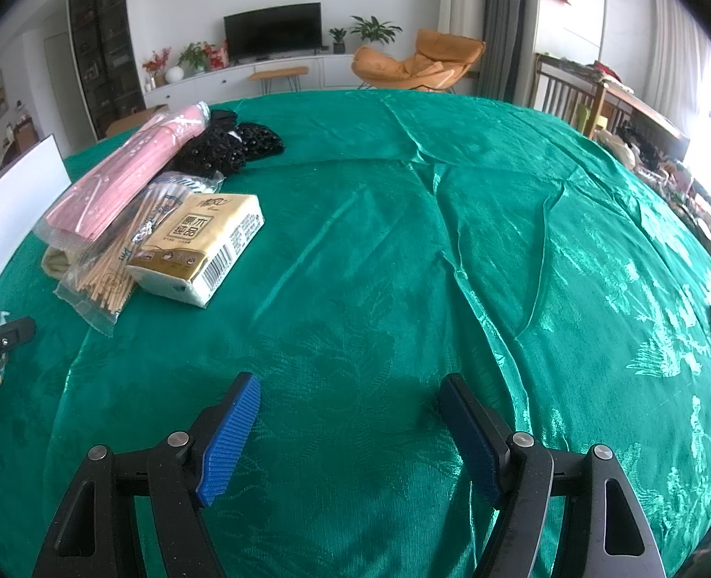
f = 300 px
nearer item, the point at column 518, row 73 vs the point at column 506, row 194 - The point at column 506, row 194
nearer item, the point at column 330, row 327 vs the point at column 530, row 496 - The point at column 530, row 496
nearer item, the point at column 457, row 293 vs the point at column 294, row 180 - The point at column 457, row 293
camera-to-point at column 354, row 266 distance - 16.1 cm
range the point at column 518, row 73 to the point at column 294, row 180 - 244.5 cm
the point at column 506, row 194 distance from the point at column 530, row 496 - 23.0 cm
